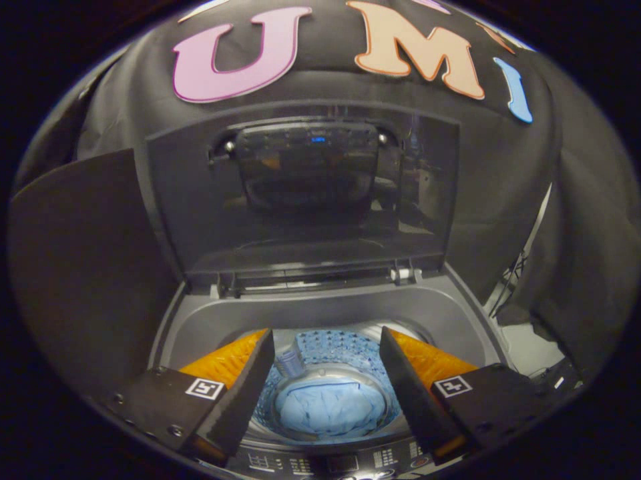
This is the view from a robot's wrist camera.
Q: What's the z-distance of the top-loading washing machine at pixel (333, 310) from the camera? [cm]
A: 25.6 centimetres
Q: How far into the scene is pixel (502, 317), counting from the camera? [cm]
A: 100.9 centimetres
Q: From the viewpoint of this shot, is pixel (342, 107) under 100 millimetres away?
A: no
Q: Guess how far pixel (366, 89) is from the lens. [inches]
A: 12.1 inches
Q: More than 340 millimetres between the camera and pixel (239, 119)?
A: no
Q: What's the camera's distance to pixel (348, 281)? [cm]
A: 28.2 centimetres
